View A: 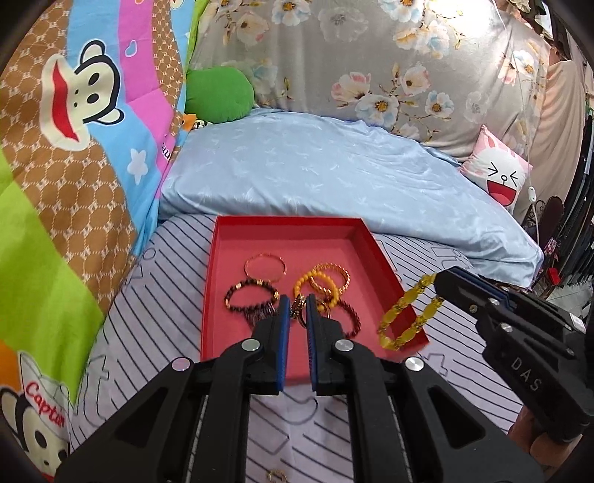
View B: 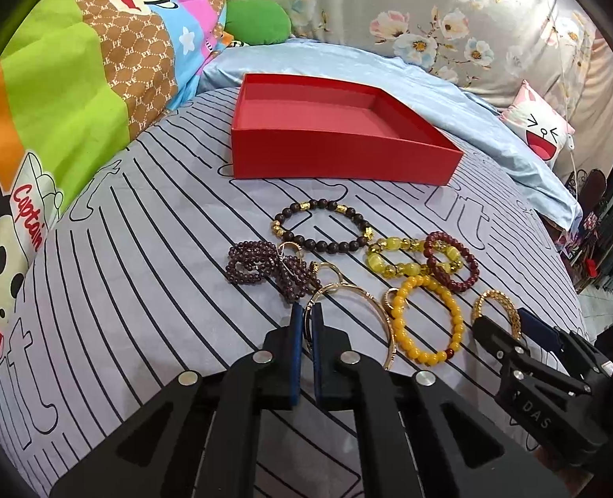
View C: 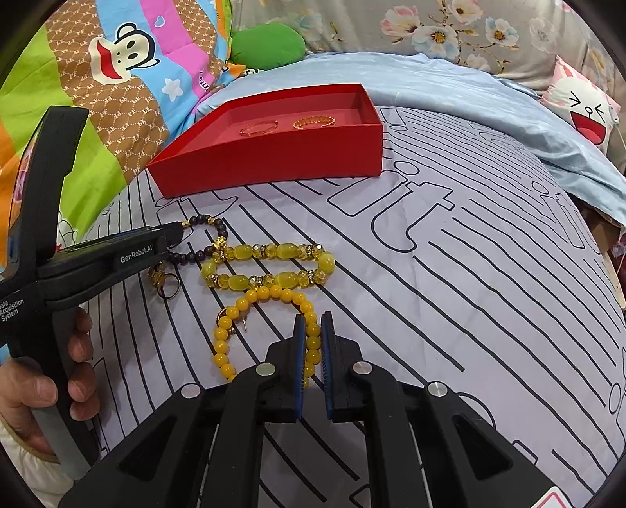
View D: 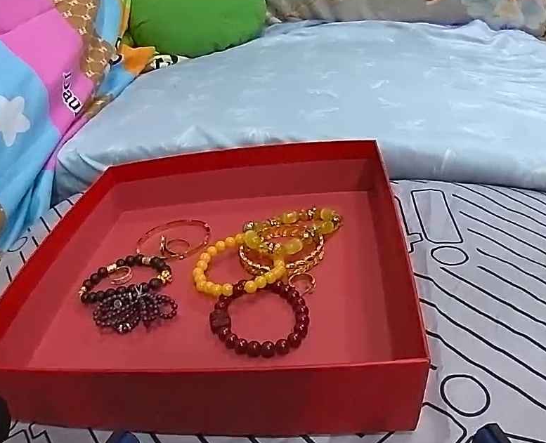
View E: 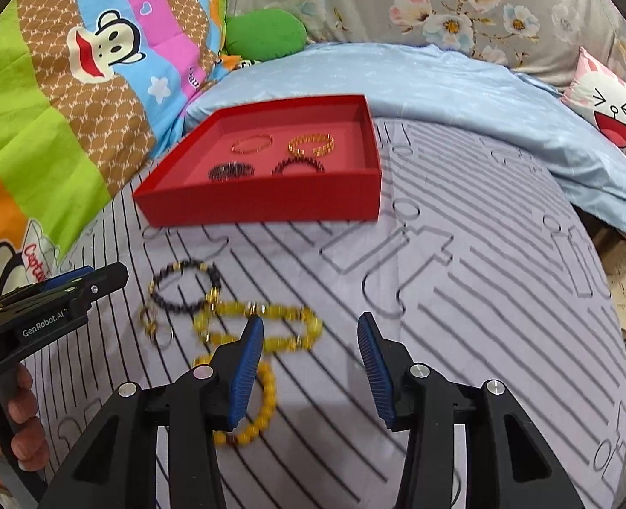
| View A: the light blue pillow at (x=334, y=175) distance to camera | 0.535 m |
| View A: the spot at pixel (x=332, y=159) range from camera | 0.616 m |
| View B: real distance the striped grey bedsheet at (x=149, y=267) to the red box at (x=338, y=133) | 0.177 m |
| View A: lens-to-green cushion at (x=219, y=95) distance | 0.742 m |
